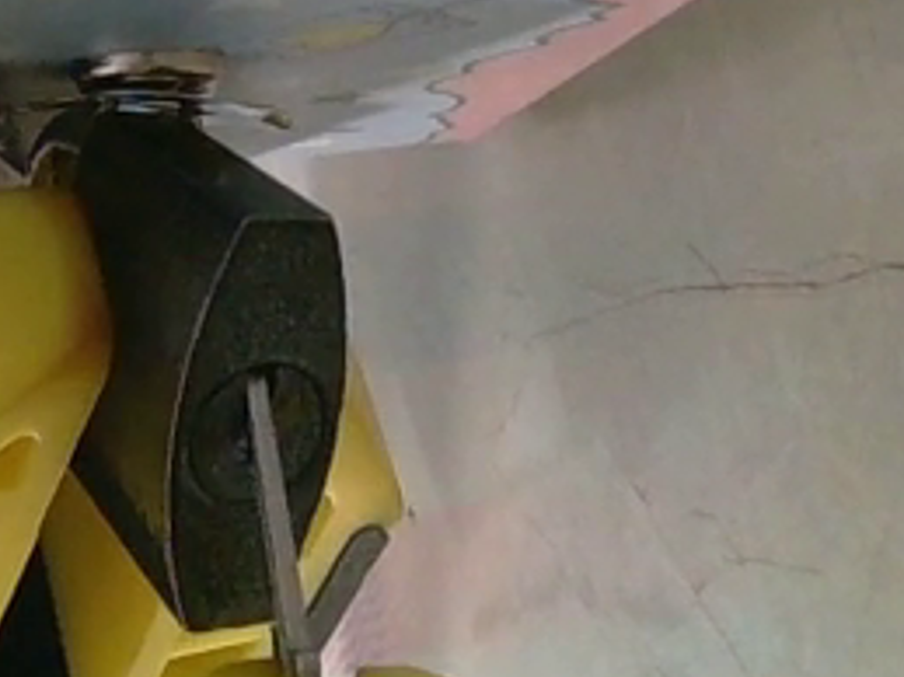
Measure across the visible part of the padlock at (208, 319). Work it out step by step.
Actual span: about 3.7 cm
Endpoints: (206, 136), (212, 628)
Apparent span = sqrt((212 - 206)^2 + (628 - 136)^2) = 492 px
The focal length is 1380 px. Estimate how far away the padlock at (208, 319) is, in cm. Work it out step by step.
Distance from the camera = focal length * actual span / apparent span = 1380 * 3.7 / 492 = 10.4 cm
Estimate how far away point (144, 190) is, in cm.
10.0
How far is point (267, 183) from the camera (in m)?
0.098
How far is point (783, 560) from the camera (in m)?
0.132
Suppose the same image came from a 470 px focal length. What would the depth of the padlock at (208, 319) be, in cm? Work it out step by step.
Distance from the camera = focal length * actual span / apparent span = 470 * 3.7 / 492 = 3.5 cm
